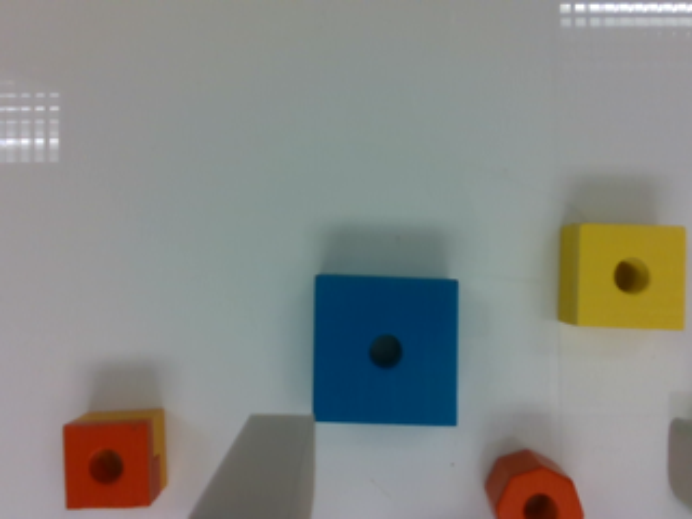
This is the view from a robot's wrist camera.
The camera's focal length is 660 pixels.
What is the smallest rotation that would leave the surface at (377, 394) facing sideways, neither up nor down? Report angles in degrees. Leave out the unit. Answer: 89
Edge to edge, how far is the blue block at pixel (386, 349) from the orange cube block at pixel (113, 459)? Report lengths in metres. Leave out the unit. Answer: 0.08
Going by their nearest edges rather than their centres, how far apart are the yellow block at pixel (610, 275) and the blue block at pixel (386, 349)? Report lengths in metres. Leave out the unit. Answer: 0.05
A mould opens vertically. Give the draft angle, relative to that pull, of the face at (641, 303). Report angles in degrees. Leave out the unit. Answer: 88
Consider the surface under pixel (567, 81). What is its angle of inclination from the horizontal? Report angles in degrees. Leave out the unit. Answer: 0
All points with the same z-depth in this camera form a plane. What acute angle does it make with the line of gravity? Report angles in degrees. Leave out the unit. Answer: 90
